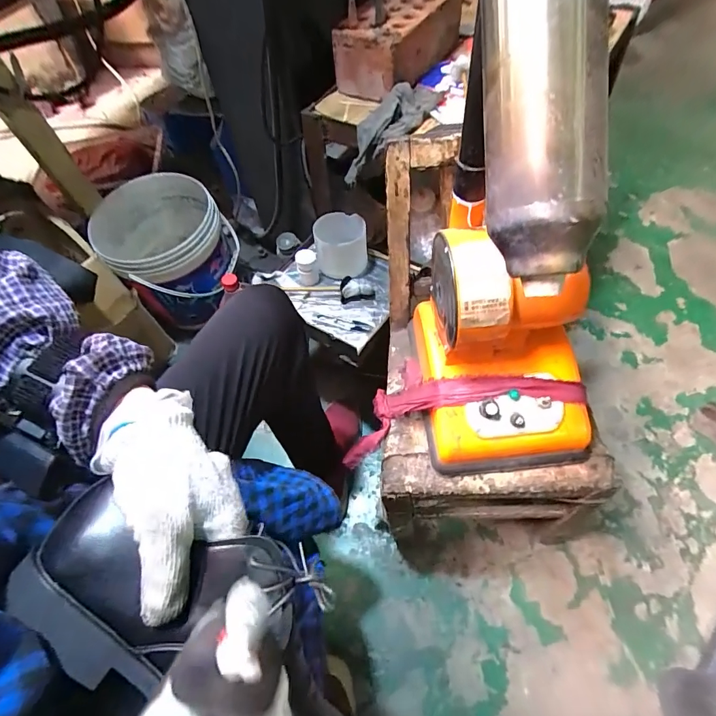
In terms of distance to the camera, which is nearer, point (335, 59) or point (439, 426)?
point (439, 426)

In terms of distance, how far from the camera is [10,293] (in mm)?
269

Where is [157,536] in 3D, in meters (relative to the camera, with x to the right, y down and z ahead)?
(-0.110, 0.098, 0.231)

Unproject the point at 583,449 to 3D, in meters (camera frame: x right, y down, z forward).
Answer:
(0.269, 0.109, 0.503)

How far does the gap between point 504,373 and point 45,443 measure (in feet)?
1.44

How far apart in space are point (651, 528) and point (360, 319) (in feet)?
2.07

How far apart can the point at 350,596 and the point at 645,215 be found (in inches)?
46.00

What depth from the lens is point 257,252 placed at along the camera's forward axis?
3.637 ft

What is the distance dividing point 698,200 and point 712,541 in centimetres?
90.3

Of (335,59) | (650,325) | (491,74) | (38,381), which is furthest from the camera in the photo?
(650,325)

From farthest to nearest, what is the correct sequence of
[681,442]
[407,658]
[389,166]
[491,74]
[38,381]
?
[681,442]
[407,658]
[389,166]
[38,381]
[491,74]

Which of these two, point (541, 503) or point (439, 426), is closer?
point (439, 426)

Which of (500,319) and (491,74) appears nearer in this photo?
(491,74)

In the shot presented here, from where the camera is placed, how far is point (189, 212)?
96.9cm

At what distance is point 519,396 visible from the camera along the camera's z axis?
1.596 ft

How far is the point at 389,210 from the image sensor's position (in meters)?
0.53

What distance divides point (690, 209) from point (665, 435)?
68.0cm

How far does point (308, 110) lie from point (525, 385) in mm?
486

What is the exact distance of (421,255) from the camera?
0.72 metres

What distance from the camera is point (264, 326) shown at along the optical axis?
0.53 metres

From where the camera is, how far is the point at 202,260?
885 mm

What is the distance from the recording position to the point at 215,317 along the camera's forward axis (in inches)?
20.51

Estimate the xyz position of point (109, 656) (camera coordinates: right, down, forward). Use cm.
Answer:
(-14.1, 16.9, 23.9)
